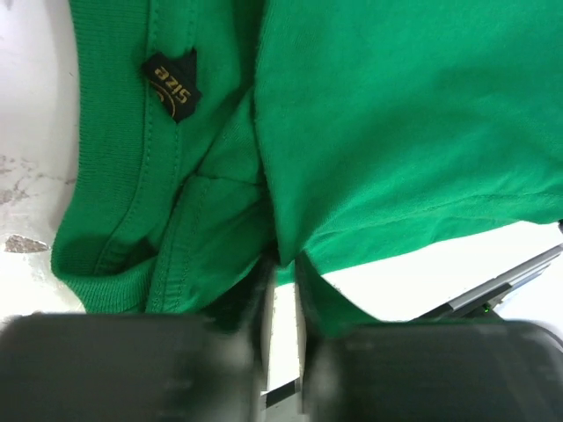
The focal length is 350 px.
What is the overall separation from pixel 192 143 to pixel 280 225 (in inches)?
1.59

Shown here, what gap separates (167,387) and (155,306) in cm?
10.3

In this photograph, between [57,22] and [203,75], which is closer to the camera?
[57,22]

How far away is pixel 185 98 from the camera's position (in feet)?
0.301

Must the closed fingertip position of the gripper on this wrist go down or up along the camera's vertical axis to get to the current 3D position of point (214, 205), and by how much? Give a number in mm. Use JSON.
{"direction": "up", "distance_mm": 21}

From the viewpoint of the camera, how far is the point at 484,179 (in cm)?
14.7

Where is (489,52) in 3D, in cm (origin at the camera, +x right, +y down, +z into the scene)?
(7.9, -6.2, 13.3)

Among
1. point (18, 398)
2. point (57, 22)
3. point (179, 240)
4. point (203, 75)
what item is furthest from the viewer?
point (179, 240)

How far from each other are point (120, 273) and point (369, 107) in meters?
0.101

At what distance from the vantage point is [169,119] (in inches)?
3.74

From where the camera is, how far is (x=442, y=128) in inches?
5.25

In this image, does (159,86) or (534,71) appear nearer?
(159,86)

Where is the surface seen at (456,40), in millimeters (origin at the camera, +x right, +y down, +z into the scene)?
(61, -62, 122)

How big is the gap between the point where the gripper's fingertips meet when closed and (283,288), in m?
0.053

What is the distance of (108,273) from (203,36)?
0.081 m

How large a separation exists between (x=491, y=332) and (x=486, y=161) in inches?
5.29

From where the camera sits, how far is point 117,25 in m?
0.076

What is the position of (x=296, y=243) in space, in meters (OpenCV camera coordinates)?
(0.004, 0.011, 0.128)

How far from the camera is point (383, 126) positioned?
12.6 cm

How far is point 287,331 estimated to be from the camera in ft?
0.772

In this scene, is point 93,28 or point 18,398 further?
point 93,28

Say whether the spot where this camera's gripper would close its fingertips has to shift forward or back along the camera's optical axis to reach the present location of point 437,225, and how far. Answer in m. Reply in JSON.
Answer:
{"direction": "forward", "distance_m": 0.080}

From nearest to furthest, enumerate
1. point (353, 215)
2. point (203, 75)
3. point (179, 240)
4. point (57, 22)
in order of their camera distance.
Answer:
point (57, 22), point (203, 75), point (179, 240), point (353, 215)

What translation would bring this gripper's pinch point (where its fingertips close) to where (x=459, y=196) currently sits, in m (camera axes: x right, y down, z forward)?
(0.078, -0.026, 0.002)

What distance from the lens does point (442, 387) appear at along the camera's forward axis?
0.030m

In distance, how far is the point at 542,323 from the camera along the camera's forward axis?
73.8 centimetres

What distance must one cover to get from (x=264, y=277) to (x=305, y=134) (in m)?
0.048
